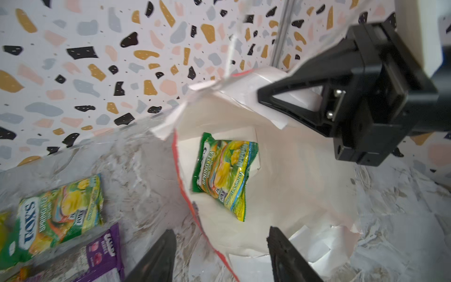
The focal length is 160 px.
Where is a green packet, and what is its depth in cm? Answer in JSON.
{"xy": [226, 158], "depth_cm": 29.7}
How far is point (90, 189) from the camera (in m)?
0.344
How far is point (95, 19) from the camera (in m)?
0.341
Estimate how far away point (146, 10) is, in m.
0.381
